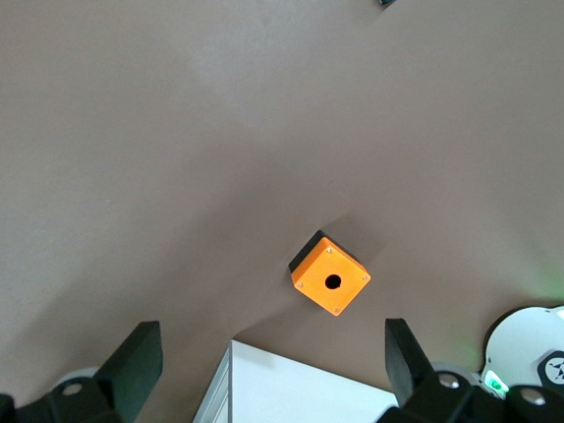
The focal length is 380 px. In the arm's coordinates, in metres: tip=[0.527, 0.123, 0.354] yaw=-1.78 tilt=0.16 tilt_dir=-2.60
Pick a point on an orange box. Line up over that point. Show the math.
Orange box: at (330, 276)
Spot straight below the gripper: (258, 172)
Offset right in the picture: about 0.090 m
Offset up in the picture: about -0.133 m
Picture right, in the arm's axes = (cos(yaw), sin(yaw)) = (cos(-1.78), sin(-1.78)) = (-0.208, -0.978)
Picture up, in the arm's axes = (-sin(yaw), cos(yaw)) = (0.978, -0.208)
Move = offset right * picture right + offset up * picture up = 0.090 * (-0.208, -0.978) + (-0.133) * (0.978, -0.208) = (-0.149, -0.060) m
Target = tip + move = (0.527, 0.123) + (-0.149, -0.060) = (0.378, 0.063) m
Distance to move = sqrt((-0.149)^2 + (-0.060)^2) = 0.161 m
Lined up before the move (within 0.02 m)? 0.161 >= 0.02, so no
